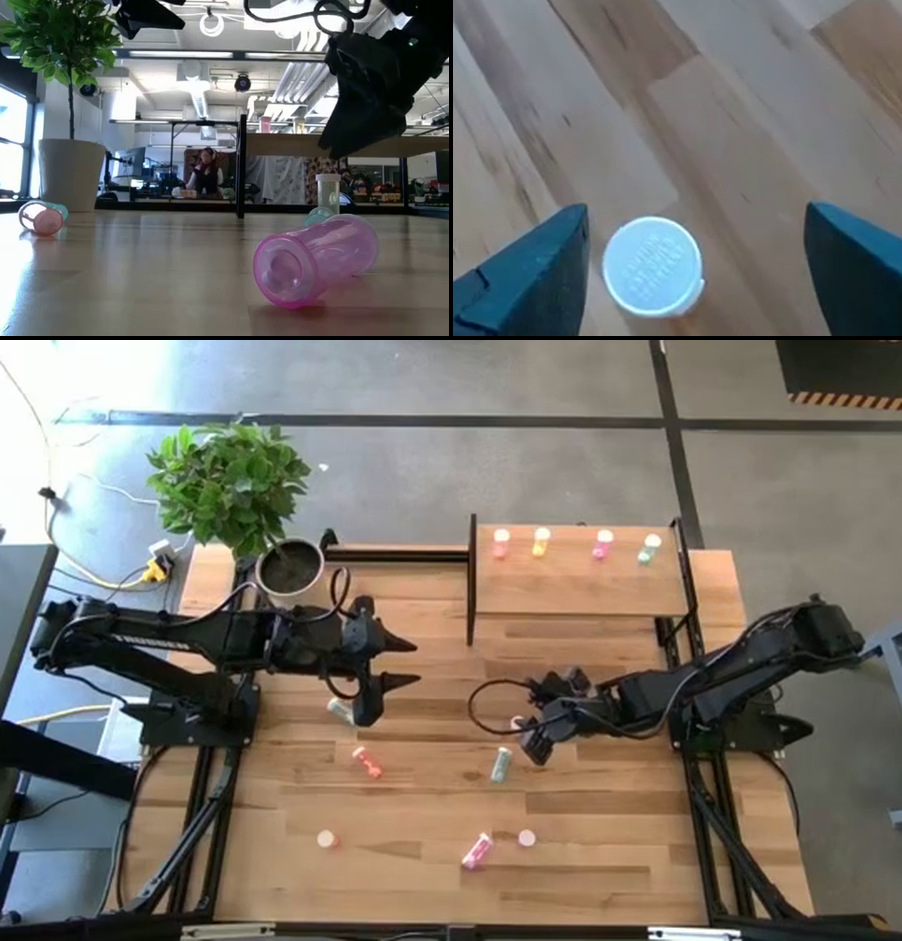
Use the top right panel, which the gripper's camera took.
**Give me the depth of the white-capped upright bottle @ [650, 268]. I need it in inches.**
5.4 inches

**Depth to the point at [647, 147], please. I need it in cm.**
21.5 centimeters

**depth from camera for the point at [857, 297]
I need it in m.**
0.087 meters

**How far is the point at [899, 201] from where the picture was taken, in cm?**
19.9 centimeters

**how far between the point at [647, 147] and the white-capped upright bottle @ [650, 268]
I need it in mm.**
86 millimeters

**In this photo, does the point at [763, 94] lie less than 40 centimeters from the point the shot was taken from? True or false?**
true

